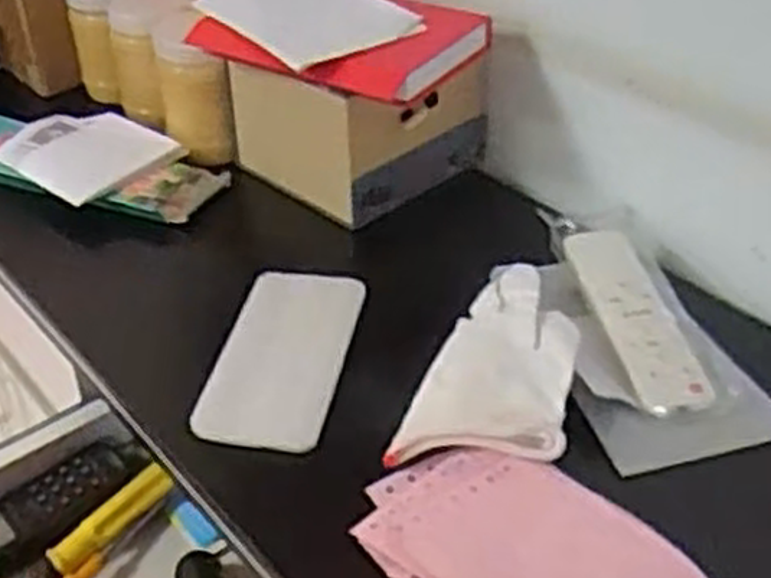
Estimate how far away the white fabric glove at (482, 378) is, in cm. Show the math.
Opposite edges: (504, 266), (403, 464)
Actual size ≈ 12.2 cm
Size in the image = √((504 − 403)² + (464 − 266)²) = 222 px
Focal length ≈ 1080 px
Depth = focal length × actual size / size in the image = 1080 × 12.2 / 222 = 59.4 cm
